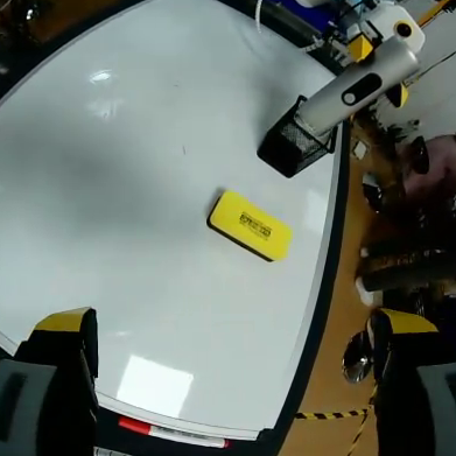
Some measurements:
Depth estimate for the eraser at (250,225), please.

30.6 cm.

Determine the length of the eraser at (250,225).

11.3 cm.

